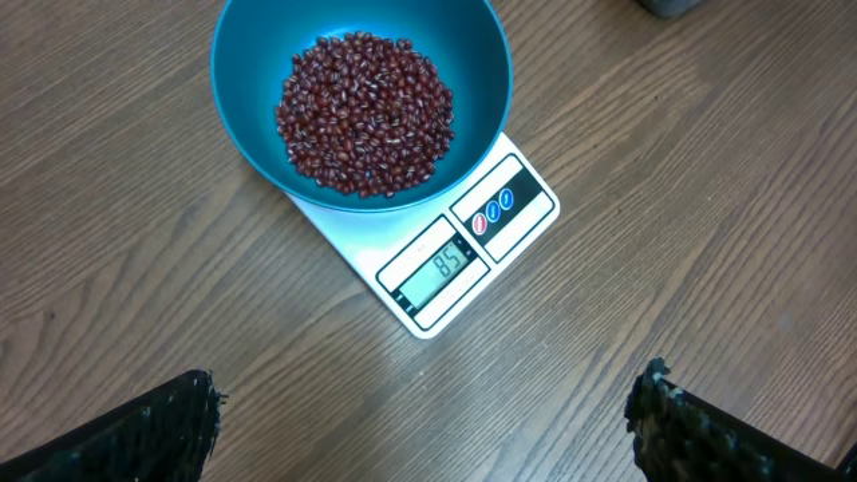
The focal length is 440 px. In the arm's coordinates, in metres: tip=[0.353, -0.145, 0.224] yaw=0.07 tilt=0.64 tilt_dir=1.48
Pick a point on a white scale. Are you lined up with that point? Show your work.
White scale: at (430, 252)
Going straight down, the gripper lands at: (389, 341)
Error right in the image ≈ 0.026 m
Error up in the image ≈ 0.063 m
Image right, in the arm's axes = (cos(yaw), sin(yaw)) = (cos(0.07), sin(0.07)) = (0.998, 0.070)
Image up, in the arm's axes = (-sin(yaw), cos(yaw)) = (-0.070, 0.998)
Move = error right × image right + error up × image up = 0.026 × (0.998, 0.070) + 0.063 × (-0.070, 0.998) = (0.022, 0.065) m
Target = tip + move = (0.353, -0.145) + (0.022, 0.065) = (0.375, -0.080) m
Distance to move = √(0.022² + 0.065²) = 0.069 m
Lined up (within 0.02 m)? 0.069 ≥ 0.02, so no
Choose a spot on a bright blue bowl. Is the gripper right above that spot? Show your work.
Bright blue bowl: at (269, 28)
Going straight down, the gripper lands at: (389, 341)
Error right in the image ≈ -0.084 m
Error up in the image ≈ 0.192 m
Image right, in the arm's axes = (cos(yaw), sin(yaw)) = (cos(0.07), sin(0.07)) = (0.998, 0.070)
Image up, in the arm's axes = (-sin(yaw), cos(yaw)) = (-0.070, 0.998)
Move = error right × image right + error up × image up = -0.084 × (0.998, 0.070) + 0.192 × (-0.070, 0.998) = (-0.097, 0.186) m
Target = tip + move = (0.353, -0.145) + (-0.097, 0.186) = (0.256, 0.041) m
Distance to move = √((-0.097)² + 0.186²) = 0.210 m
Lined up (within 0.02 m)? 0.210 ≥ 0.02, so no
